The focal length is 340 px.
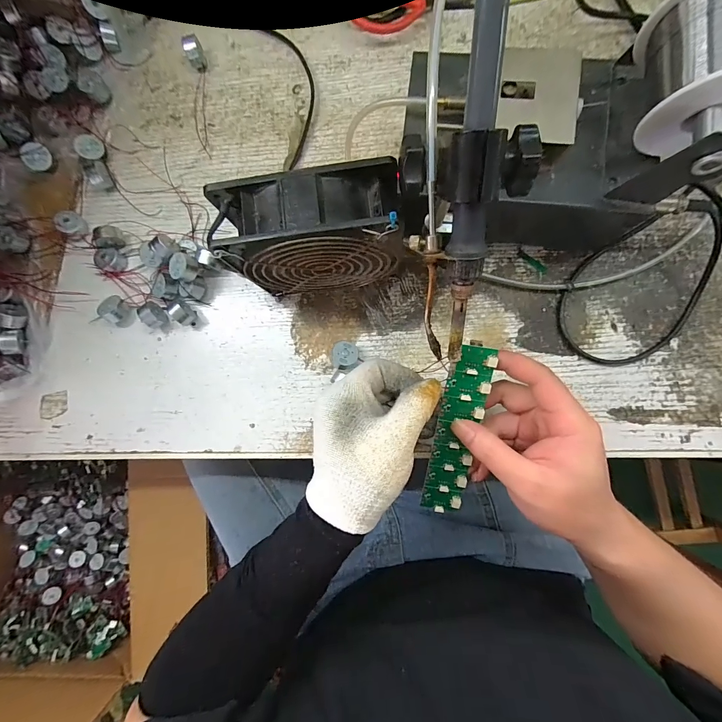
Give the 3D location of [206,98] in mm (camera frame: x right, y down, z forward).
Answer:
(-156, -264, 338)

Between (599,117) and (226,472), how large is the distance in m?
0.470

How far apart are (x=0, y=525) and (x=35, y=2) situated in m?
0.699

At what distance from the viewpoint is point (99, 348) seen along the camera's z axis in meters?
0.324

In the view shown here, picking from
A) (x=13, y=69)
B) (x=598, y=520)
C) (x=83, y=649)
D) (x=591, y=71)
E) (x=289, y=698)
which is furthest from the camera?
(x=83, y=649)

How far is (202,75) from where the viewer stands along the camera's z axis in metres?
0.340

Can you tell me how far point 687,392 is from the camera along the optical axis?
0.284 metres

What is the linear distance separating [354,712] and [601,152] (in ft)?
1.398

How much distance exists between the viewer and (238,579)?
25.3 centimetres

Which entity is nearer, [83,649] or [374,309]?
[374,309]

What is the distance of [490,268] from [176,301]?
0.960ft

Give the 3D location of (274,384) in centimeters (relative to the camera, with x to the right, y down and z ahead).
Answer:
(-8.1, 2.2, 31.3)

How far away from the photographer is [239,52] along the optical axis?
1.115 ft

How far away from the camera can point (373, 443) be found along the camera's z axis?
0.699 feet

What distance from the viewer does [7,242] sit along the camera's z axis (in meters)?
0.316

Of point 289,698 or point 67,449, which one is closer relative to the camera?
point 289,698

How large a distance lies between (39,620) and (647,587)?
0.782 metres

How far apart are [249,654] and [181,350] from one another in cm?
24.9

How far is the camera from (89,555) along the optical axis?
1.757ft

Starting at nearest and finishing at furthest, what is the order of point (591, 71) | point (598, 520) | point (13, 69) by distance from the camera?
point (598, 520) < point (591, 71) < point (13, 69)

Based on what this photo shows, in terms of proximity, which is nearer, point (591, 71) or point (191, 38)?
point (591, 71)

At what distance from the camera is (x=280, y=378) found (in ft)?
1.025

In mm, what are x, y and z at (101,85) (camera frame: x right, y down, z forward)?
(-258, -274, 334)
